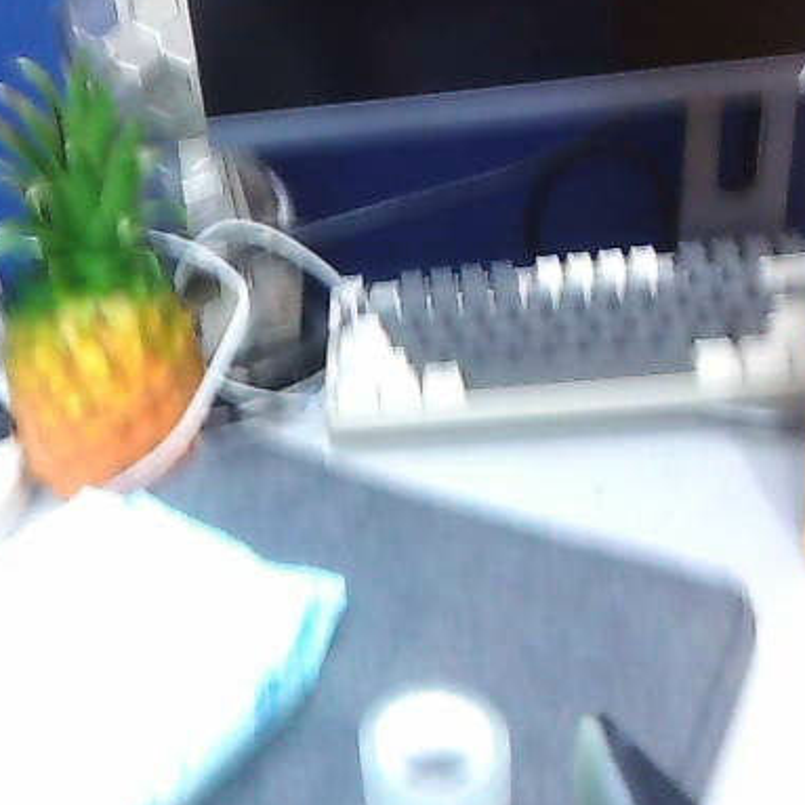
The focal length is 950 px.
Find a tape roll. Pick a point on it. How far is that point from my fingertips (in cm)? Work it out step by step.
Where the fingertips would meet: pixel (212, 727), depth ≈ 9.5 cm
Tape roll: pixel (436, 747), depth ≈ 29.9 cm
Ahead = object depth - fingertip depth = 29.9 - 9.5 = 20.4 cm
Right of the fingertips ≈ 5.0 cm
Down from the fingertips ≈ 8.8 cm
Total distance = √(ahead² + right² + down²) = √(20.4² + 5.0² + 8.8²) = 22.8 cm
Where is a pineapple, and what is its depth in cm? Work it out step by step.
Pixel: (104, 364)
Edges: (54, 81), (121, 470)
Size in pixels = √((121 - 54)² + (470 - 81)²) = 395 px
True size ≈ 19.1 cm
Distance from the camera = focal length · true size / size in pixels = 950 · 19.1 / 395 = 45.9 cm
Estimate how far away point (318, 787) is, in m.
0.306
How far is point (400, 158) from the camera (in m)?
0.629
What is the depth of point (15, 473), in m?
0.493
